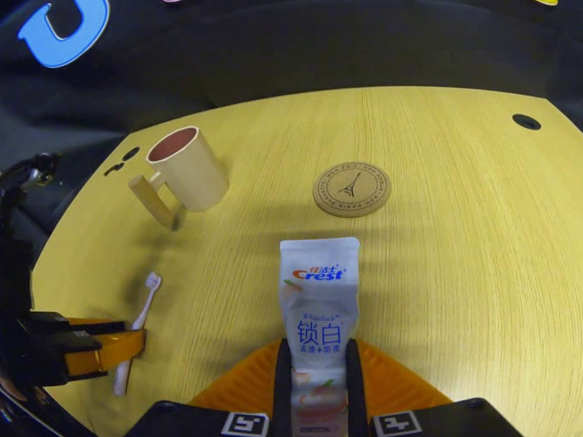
> If the true camera distance of the toothpaste were mistakenly recorded as the distance of the cup, would the recorded value for the cup be too high or too low?
too low
> With the origin at the toothpaste and x increasing to the right in the image, is the cup's x coordinate negative or positive?
negative
> If the cup were moved to the other side of the toothpaste, which way would it travel in the picture, left or right?
right
> Rejecting the object shown lower in the frame, which of the cup or the toothpaste would be chosen?
the cup
